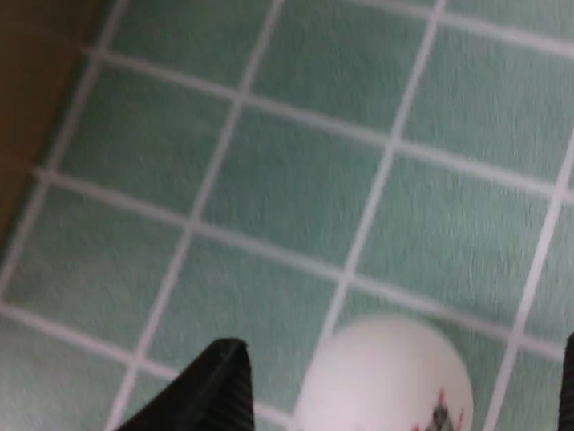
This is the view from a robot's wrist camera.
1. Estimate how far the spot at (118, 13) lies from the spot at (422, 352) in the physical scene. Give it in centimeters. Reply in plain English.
~14.4 cm
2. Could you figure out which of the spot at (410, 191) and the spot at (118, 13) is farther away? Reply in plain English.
The spot at (118, 13) is further.
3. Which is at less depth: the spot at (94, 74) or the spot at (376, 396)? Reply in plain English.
The spot at (376, 396) is closest.
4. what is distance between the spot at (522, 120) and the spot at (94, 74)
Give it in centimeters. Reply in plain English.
approx 12.8 cm
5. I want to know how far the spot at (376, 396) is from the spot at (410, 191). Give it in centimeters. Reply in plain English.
Around 6.6 cm, point to point.
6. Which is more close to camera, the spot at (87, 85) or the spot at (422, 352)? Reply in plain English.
The spot at (422, 352), it seems.
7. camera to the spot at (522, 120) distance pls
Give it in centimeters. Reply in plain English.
Depth: 19.3 cm.
